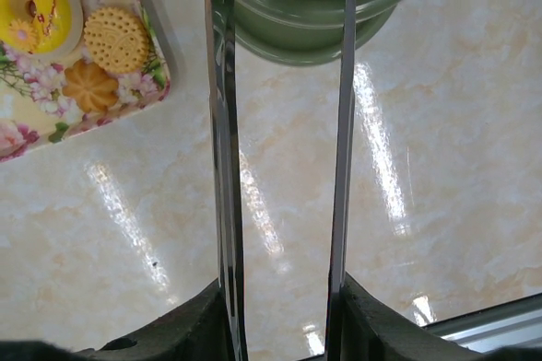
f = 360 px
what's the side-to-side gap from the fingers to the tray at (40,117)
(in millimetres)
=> left by 220
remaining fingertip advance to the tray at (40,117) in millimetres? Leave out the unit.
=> 194
